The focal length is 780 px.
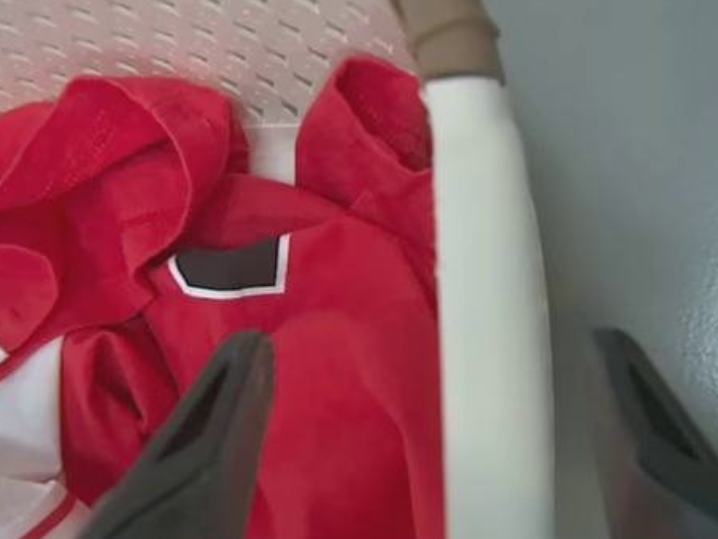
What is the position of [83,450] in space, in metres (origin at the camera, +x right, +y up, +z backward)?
(-0.071, -0.047, -0.204)

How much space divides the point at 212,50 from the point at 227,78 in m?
0.010

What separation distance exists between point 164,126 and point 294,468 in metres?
0.091

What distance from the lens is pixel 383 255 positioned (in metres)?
0.178

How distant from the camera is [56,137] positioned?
0.199 m

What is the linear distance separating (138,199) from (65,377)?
5.0cm

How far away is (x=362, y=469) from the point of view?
0.157 meters

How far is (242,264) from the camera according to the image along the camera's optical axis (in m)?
0.193

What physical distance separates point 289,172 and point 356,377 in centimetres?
7.3

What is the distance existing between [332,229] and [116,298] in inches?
2.56

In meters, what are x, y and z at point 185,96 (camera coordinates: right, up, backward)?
(-0.044, 0.044, -0.200)

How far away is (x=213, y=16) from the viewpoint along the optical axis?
18.3 cm

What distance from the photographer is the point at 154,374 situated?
0.668 feet

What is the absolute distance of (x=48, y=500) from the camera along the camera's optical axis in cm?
19.8

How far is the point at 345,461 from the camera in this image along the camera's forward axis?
15.8 centimetres

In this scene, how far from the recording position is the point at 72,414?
20.4 centimetres

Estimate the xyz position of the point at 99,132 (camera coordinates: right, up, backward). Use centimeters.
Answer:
(-6.5, 3.4, -20.0)
